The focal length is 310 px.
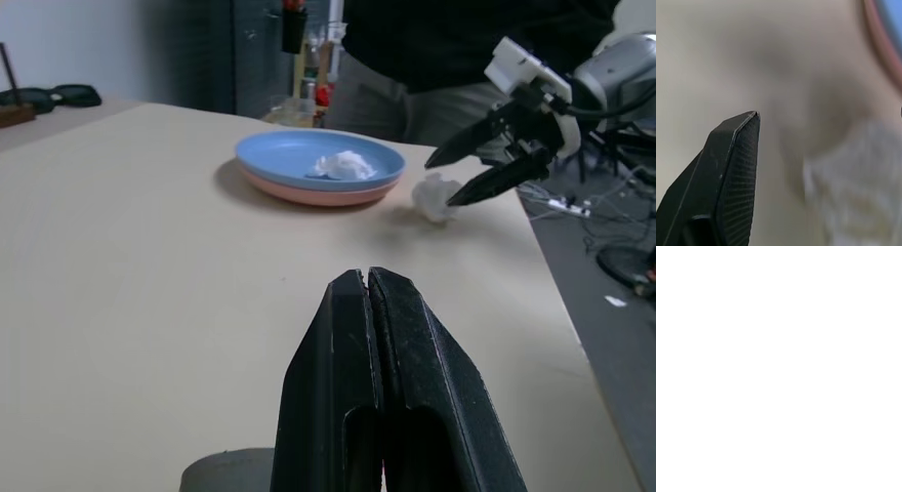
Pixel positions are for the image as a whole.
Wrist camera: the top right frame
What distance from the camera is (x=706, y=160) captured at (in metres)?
0.070

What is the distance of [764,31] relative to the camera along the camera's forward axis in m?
0.159

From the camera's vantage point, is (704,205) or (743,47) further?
(743,47)

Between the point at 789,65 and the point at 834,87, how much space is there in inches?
1.02

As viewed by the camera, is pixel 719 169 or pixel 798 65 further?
pixel 798 65

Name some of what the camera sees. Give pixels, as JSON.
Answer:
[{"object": "paper wad", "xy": [864, 201]}]

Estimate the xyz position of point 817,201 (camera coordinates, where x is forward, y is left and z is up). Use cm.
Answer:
(13.2, -1.6, -3.3)

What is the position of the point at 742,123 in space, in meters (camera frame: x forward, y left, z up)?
(0.083, 0.010, 0.000)

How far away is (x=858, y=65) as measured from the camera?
16.5cm

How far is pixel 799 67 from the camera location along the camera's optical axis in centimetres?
15.9

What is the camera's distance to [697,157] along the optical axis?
0.234 feet

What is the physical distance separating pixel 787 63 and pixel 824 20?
0.035 metres

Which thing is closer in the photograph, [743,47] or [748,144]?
[748,144]

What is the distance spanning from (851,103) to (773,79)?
42 millimetres

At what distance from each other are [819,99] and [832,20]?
4.8cm

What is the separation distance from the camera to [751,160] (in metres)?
0.086

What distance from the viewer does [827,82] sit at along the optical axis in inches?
6.27

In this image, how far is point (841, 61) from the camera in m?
0.164
